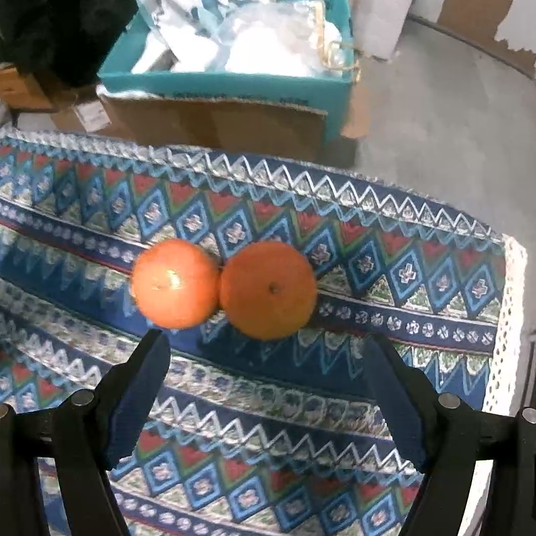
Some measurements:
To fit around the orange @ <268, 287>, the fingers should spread 6.3 centimetres.
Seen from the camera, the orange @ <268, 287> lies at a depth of 19.3 centimetres.
